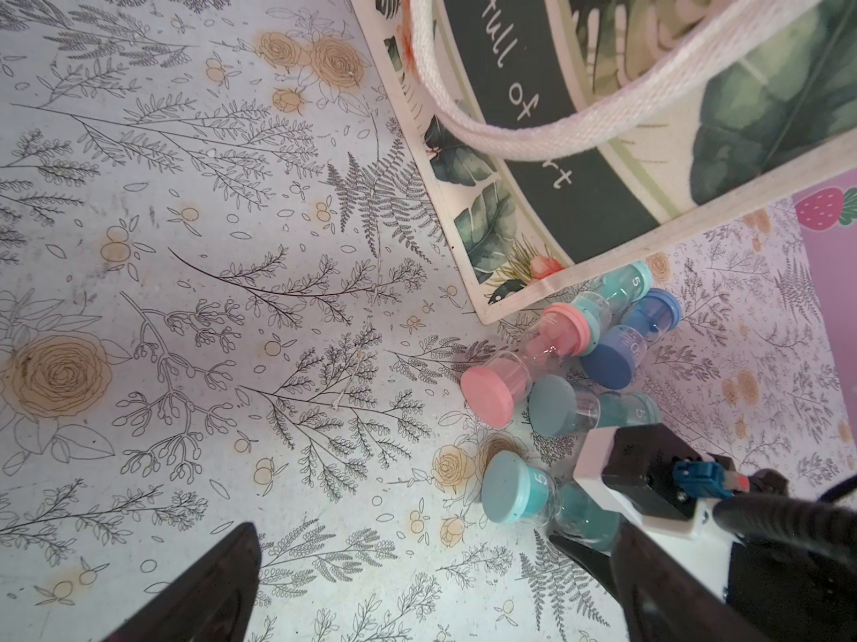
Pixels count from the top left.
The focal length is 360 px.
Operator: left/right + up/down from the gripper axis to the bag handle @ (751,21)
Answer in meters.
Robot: Right 0.092m, up 0.117m.
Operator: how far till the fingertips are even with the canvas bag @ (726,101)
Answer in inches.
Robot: 3.8in.
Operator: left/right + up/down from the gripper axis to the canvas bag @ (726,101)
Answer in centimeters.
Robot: Right 10.8cm, up 10.0cm.
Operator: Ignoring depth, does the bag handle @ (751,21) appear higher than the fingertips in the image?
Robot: Yes.
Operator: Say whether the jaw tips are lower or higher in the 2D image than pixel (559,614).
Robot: Higher.
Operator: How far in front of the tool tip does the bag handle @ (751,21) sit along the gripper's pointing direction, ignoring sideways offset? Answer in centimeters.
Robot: 7.2cm.
